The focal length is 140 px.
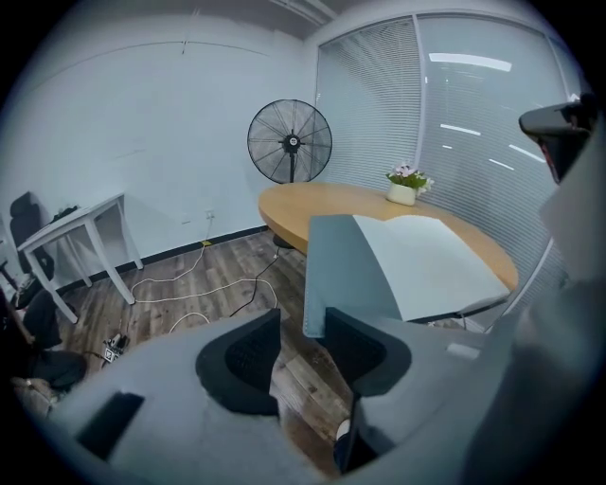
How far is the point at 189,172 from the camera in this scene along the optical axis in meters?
1.04

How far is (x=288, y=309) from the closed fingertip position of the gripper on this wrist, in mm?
875

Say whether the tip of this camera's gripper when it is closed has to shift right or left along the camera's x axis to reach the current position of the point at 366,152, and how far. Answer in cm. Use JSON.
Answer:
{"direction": "right", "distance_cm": 52.4}

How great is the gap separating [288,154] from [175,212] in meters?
1.22

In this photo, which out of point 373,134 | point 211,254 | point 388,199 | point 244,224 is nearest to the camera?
point 388,199

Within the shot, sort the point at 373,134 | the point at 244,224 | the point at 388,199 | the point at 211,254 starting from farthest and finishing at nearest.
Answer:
the point at 244,224
the point at 211,254
the point at 373,134
the point at 388,199

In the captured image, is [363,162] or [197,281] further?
[363,162]

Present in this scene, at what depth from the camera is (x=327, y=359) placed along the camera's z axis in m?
0.61

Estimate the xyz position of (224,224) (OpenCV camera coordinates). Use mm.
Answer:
(-872, -163, 1470)

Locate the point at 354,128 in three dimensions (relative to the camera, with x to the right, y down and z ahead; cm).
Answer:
(45.0, -97.9, 103.0)

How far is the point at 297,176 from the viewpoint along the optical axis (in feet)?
4.40

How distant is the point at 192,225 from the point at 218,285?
0.74 metres

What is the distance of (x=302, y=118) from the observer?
1049 millimetres

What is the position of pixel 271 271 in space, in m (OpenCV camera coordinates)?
(-0.273, 0.271, 1.185)

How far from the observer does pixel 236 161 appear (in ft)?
4.14

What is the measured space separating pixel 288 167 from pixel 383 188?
0.88 meters

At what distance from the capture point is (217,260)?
1.23 meters

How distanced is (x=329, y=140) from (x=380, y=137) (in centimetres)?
45.1

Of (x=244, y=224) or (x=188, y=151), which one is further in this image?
(x=244, y=224)

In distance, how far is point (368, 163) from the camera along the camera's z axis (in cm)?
105.3

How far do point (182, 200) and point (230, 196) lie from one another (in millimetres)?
485

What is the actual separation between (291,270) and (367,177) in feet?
3.40

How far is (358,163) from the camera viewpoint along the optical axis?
1122 mm

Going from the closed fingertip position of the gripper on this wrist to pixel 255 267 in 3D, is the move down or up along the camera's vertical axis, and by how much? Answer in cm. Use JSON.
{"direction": "down", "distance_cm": 19.3}

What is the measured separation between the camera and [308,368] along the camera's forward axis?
0.57 m

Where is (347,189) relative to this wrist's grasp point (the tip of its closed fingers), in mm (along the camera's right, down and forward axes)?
(213, -305, 575)

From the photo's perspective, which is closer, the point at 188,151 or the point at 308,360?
the point at 308,360
